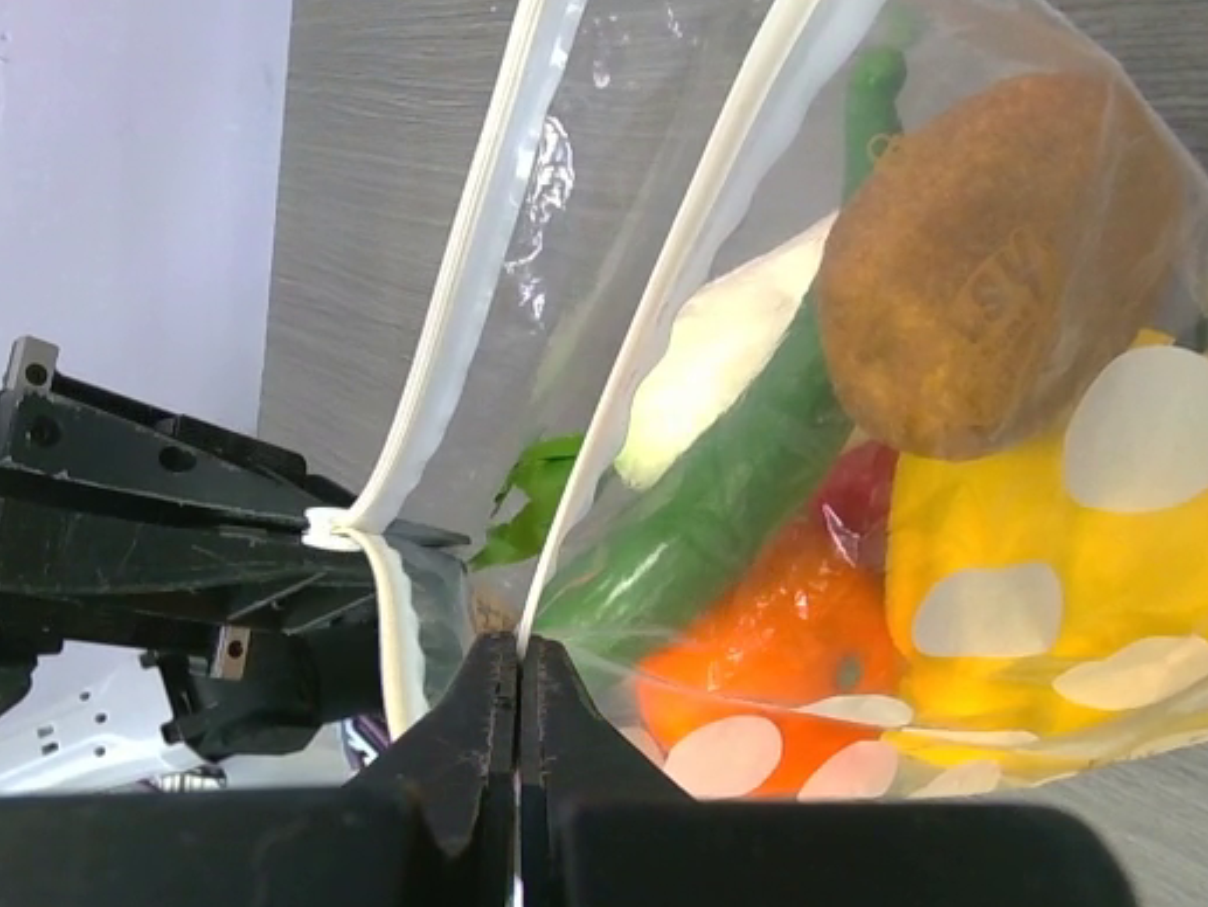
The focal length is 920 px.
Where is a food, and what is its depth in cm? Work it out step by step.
Position in the image: (996, 262)
Opposite edges: (891, 151), (1102, 363)
Size in the image = sqrt((1102 - 891)^2 + (363 - 151)^2) = 299 px
Actual size ≈ 6.3 cm
Depth = focal length * actual size / size in the image = 920 * 6.3 / 299 = 19.4 cm
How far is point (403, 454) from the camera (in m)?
0.227
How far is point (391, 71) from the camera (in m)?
0.559
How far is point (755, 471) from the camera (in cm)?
20.4
